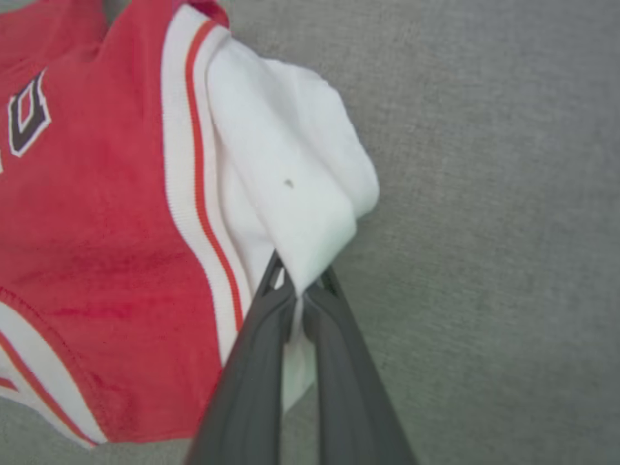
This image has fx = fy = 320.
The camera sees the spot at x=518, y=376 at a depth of 126 mm.
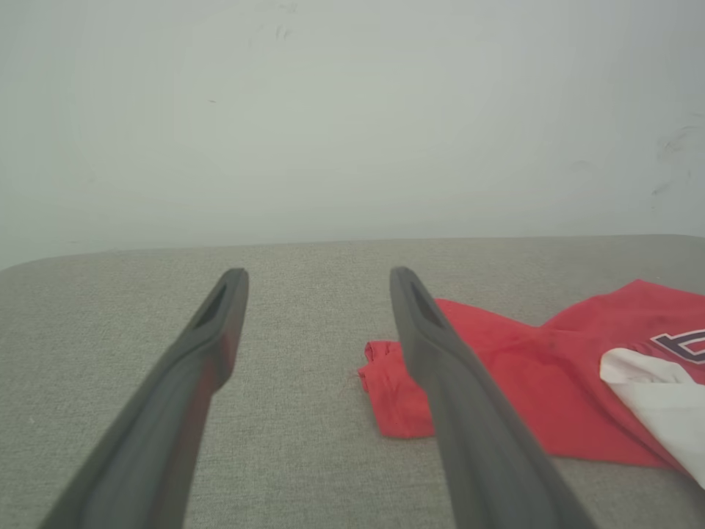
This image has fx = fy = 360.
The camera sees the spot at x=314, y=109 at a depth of 539 mm.
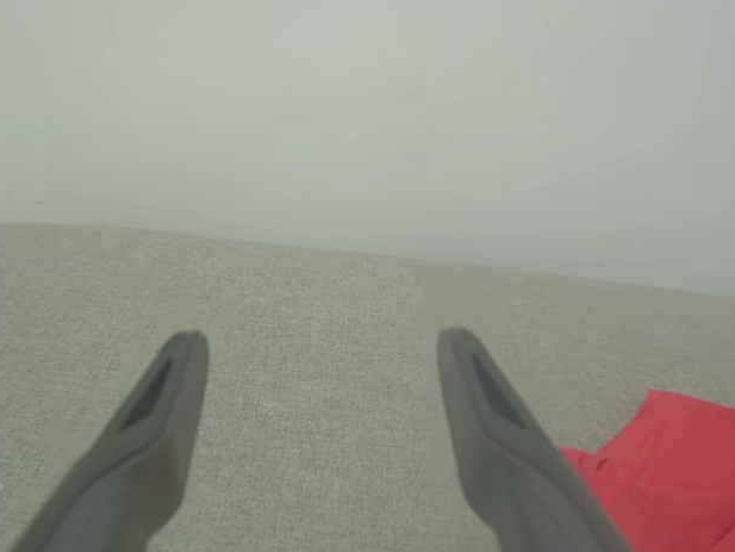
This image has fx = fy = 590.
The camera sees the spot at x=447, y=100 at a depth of 563 mm.
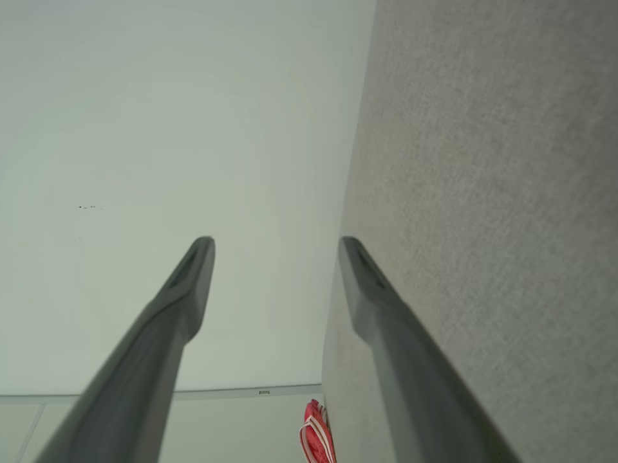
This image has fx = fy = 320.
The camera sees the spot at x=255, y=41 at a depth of 486 mm.
